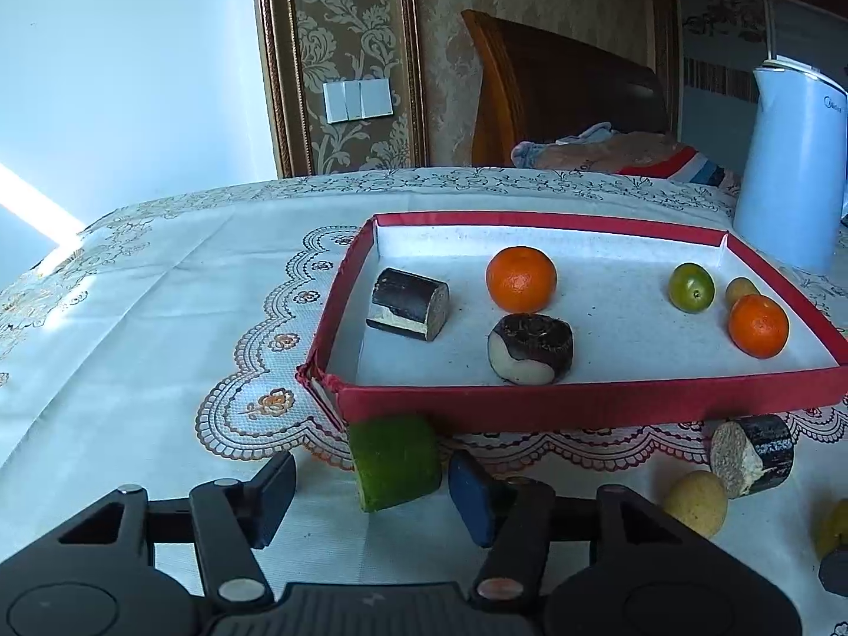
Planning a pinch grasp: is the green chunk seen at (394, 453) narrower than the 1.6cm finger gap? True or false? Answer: false
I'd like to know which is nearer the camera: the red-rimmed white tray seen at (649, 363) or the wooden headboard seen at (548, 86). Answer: Between the red-rimmed white tray seen at (649, 363) and the wooden headboard seen at (548, 86), the one closer to the camera is the red-rimmed white tray.
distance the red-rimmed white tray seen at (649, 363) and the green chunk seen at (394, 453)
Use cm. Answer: Measured in 3D, the distance from the red-rimmed white tray seen at (649, 363) to the green chunk seen at (394, 453) is 16.0cm.
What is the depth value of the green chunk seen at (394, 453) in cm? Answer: The range from the camera to the green chunk seen at (394, 453) is 14.5cm.
